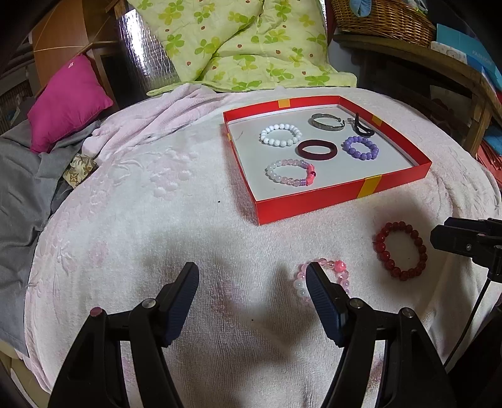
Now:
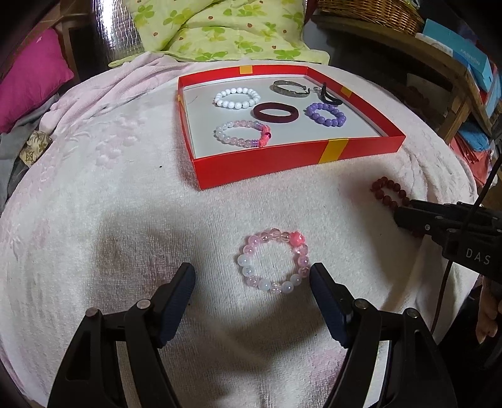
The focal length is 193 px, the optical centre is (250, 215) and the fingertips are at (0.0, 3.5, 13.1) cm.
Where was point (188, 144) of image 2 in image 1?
[247, 185]
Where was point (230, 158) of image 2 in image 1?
[285, 199]
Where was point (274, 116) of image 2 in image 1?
[316, 154]
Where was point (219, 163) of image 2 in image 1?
[276, 203]
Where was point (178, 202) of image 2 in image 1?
[240, 235]
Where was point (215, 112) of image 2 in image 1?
[263, 149]
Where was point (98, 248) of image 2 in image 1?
[166, 272]
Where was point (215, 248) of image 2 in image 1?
[274, 274]
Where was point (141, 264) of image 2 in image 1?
[209, 287]
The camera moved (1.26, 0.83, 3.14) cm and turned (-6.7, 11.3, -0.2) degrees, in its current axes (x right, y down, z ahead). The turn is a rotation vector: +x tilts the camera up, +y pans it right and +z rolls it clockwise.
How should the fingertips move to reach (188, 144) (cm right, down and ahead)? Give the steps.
Same point in image 1: (247, 185)
Lens distortion: too large to triangulate
Depth by eye ≈ 13.9 cm
Right of the camera ≈ -4.9 cm
Down from the camera ≈ -5.6 cm
From the fingertips = (right, down, depth) - fingertips = (-4.9, -5.6, 13.9) - (0.0, 3.5, 13.1) = (-4.9, -9.1, 0.8) cm
Is that point where the fingertips would close? no
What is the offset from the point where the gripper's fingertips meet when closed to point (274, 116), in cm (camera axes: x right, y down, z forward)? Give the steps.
Same point in image 1: (316, 154)
Lens distortion: too large to triangulate
Depth by eye ≈ 19.8 cm
Right of the camera ≈ 2.7 cm
Down from the camera ≈ -11.3 cm
From the fingertips = (right, down, depth) - fingertips = (2.7, -11.3, 19.8) - (0.0, 3.5, 13.1) = (2.7, -14.8, 6.7) cm
Is that point where the fingertips would close? no
